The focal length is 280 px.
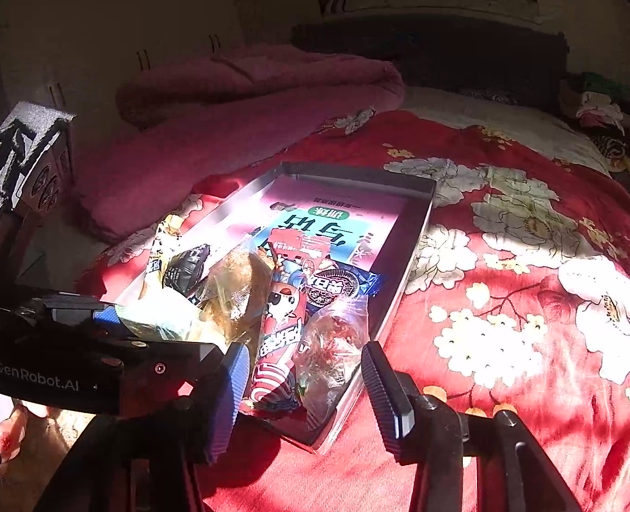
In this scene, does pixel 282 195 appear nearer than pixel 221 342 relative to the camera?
No

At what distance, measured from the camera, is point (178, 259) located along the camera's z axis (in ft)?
0.766

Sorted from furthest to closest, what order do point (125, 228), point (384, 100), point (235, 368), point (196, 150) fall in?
point (384, 100), point (196, 150), point (125, 228), point (235, 368)

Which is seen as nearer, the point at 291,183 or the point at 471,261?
the point at 471,261

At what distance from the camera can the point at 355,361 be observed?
0.148m

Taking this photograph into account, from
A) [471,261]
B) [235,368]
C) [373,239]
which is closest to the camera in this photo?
[235,368]

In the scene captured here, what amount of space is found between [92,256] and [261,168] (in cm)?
34.0

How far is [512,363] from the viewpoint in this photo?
0.495 feet

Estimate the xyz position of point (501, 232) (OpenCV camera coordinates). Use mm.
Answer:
(205, -29, 260)

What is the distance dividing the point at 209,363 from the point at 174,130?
1.691 ft

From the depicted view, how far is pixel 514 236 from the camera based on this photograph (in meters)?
0.251

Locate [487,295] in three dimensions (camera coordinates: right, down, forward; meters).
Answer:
(0.141, 0.030, 0.197)

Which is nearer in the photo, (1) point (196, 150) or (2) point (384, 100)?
(1) point (196, 150)

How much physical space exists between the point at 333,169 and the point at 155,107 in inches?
27.94

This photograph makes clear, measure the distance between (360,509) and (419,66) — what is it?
2227 mm

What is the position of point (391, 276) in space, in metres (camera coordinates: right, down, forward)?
(0.067, 0.017, 0.238)

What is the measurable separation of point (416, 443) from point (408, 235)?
23.6 cm

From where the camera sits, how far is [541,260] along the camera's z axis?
0.210 metres

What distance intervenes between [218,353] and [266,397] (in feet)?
0.114

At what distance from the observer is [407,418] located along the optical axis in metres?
0.069

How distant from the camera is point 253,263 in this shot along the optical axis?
0.645 ft

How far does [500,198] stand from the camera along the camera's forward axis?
313mm

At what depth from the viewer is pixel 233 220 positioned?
0.344 m
